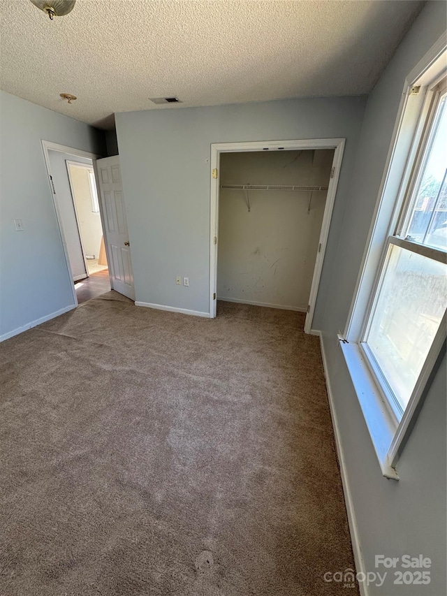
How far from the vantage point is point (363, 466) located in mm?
1075

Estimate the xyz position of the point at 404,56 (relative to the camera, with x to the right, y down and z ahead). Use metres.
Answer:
(1.00, -1.33, 1.27)

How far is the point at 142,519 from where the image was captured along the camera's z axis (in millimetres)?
1112

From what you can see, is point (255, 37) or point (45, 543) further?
point (255, 37)

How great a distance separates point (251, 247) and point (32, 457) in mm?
3087

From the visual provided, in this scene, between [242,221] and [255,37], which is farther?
[242,221]

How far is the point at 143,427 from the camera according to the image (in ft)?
5.16

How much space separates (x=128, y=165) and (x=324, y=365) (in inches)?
124

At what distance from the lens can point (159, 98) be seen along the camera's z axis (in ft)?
7.24

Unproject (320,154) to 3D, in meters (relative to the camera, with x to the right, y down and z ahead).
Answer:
(1.15, -1.71, 2.72)

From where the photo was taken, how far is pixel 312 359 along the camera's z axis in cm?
233

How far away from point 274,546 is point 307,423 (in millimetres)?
743

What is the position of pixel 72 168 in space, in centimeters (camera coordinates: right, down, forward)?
(-337, -289, 512)

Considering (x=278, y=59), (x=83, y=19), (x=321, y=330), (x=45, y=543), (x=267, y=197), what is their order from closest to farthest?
(x=45, y=543)
(x=83, y=19)
(x=278, y=59)
(x=321, y=330)
(x=267, y=197)

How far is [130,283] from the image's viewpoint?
3623 mm

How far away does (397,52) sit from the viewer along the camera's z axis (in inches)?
54.7

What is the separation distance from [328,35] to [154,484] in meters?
2.75

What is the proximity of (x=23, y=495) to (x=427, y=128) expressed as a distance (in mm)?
2770

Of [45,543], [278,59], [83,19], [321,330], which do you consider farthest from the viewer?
[321,330]

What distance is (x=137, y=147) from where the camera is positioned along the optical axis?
2.69m

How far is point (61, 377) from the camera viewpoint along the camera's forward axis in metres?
1.98

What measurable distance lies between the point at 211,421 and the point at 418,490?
1.20 m

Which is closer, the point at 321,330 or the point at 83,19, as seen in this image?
the point at 83,19
